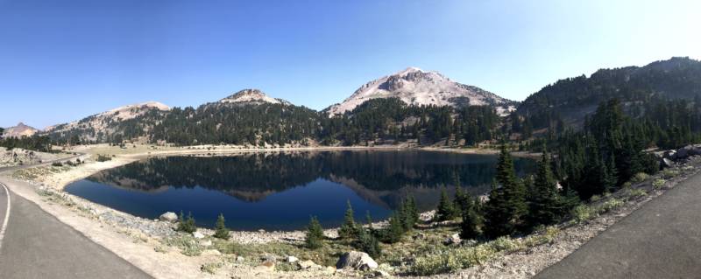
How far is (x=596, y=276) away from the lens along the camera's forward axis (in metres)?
12.2

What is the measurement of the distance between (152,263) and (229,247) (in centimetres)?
1122

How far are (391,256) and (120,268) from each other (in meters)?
21.1

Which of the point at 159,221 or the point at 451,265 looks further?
the point at 159,221

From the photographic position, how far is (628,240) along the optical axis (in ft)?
49.3

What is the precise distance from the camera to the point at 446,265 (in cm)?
1569

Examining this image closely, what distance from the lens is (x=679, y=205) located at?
18.7 metres

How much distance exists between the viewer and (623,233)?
1603cm

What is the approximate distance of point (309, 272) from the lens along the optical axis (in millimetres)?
19312

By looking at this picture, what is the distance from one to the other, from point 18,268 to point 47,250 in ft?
10.2

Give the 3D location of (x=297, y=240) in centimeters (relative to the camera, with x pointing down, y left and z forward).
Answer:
(1237, 645, 4009)

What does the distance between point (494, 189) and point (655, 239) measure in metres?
19.3

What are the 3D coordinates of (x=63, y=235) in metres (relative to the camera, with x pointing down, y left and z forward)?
(6.57, 19.57, 22.47)

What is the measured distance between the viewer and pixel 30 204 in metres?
34.7

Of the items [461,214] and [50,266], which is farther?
[461,214]

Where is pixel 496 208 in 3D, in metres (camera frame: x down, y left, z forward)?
(6.61, -13.94, 31.48)

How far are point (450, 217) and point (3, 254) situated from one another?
44.2 metres

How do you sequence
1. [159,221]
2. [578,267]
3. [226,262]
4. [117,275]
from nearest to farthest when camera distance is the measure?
[578,267]
[117,275]
[226,262]
[159,221]

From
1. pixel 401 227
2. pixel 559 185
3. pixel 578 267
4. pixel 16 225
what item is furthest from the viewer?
pixel 559 185

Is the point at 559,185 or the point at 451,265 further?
the point at 559,185

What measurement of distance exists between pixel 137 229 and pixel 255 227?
72.3 feet

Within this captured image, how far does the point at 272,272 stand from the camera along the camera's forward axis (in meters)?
18.9

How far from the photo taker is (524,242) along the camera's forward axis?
18.0 metres
